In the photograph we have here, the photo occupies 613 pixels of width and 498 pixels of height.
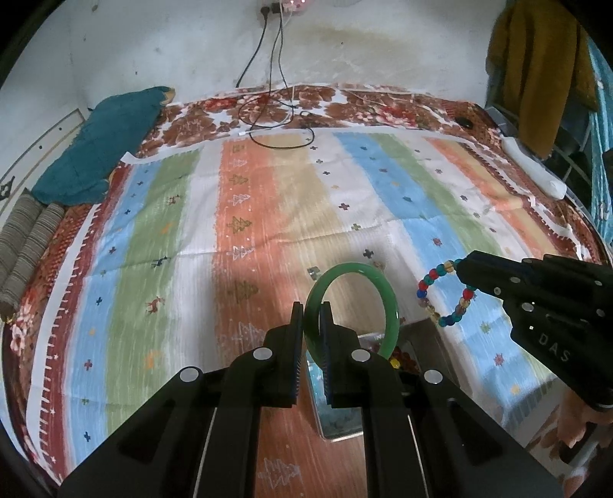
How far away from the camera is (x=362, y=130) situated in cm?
66.4

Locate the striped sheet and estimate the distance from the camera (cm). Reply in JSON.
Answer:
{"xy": [268, 215], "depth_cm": 40.1}

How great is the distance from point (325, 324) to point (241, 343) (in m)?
0.187

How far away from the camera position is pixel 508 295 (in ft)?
0.308

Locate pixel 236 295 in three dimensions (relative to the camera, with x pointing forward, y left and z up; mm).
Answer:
(295, 97, -56)

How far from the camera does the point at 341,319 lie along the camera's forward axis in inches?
11.34

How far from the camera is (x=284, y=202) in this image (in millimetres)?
424

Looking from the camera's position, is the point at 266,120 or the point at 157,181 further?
the point at 266,120

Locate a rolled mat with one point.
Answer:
[27,245]

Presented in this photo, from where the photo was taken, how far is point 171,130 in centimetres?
62.8

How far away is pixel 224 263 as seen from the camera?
0.327 m

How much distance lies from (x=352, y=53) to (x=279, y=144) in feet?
2.053

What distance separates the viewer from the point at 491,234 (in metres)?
0.402

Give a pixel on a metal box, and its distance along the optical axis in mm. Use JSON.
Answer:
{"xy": [341, 418], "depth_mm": 207}

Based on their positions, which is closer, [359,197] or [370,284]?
[370,284]

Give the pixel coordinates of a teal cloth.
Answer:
(104,142)

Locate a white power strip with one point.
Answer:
[536, 172]

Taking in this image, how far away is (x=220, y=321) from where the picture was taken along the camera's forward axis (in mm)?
269

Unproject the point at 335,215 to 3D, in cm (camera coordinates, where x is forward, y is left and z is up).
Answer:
(40.6, -4.3, 6.5)

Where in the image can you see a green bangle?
[387,295]

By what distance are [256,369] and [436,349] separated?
21.7 centimetres

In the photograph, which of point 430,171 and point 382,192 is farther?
point 430,171

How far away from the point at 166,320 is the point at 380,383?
29.9 centimetres
